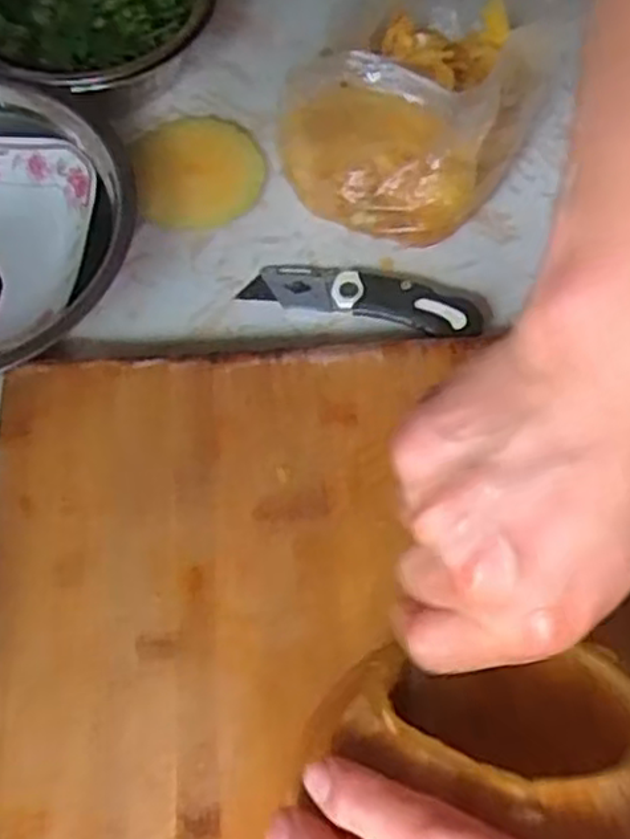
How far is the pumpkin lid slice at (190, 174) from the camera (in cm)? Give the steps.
Edge pixels: (133, 169), (266, 169)
Real size parallel to the image plane ≈ 8.6 cm
Apparent size = 266 - 133 = 133 px
Focal length ≈ 850 px
Distance from the camera = focal length × real size / apparent size = 850 × 8.6 / 133 = 55.0 cm
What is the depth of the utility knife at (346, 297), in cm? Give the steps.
Edge pixels: (254, 277), (487, 321)
Real size parallel to the image plane ≈ 14.0 cm
Apparent size = √((487 - 254)² + (321 - 277)²) = 237 px
Distance from the camera = focal length × real size / apparent size = 850 × 14.0 / 237 = 50.2 cm
